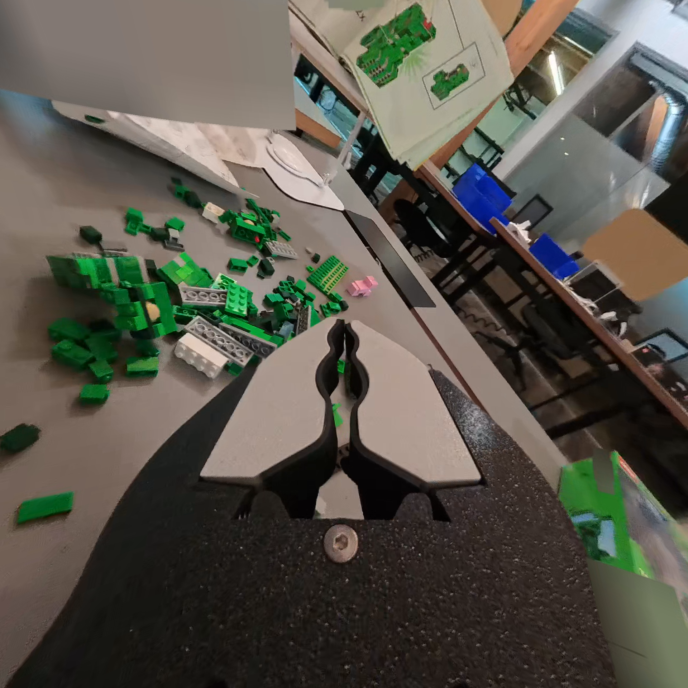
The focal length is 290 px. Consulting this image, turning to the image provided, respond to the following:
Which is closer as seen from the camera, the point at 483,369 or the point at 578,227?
the point at 483,369

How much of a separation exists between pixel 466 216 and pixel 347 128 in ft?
7.86

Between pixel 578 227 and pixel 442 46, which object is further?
pixel 578 227

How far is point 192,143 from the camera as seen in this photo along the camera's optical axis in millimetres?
300

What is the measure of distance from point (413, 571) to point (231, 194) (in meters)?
0.42

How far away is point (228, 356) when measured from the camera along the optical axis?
0.676 feet

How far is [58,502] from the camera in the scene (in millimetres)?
127

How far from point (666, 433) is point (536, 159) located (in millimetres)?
3114

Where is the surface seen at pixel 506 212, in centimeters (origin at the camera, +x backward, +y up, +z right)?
(-335.7, 152.7, 188.6)

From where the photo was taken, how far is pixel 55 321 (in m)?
0.17

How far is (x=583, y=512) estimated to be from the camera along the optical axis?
13.38 inches

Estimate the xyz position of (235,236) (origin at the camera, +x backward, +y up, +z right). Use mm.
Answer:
(-313, 117, -118)

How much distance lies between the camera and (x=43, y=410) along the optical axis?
0.14 metres

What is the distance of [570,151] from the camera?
3.01 m

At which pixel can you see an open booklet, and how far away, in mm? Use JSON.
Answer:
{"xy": [428, 74], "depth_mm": 395}

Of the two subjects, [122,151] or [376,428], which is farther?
[122,151]

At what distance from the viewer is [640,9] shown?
2.54 m

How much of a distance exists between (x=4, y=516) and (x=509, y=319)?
426.0cm
